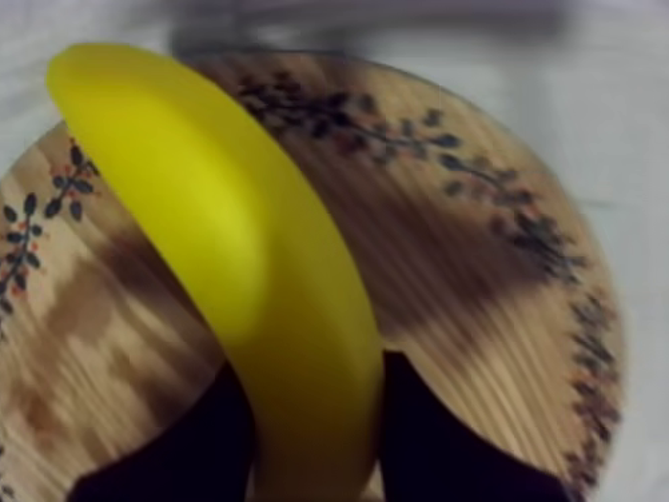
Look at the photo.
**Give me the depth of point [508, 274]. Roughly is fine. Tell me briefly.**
About 19 centimetres from the camera.

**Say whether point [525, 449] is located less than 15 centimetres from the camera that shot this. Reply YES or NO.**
NO

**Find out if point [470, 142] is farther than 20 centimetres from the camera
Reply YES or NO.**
NO

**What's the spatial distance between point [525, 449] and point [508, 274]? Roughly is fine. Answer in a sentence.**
That's roughly 8 centimetres.

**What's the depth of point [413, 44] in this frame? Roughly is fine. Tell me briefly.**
17 centimetres from the camera.

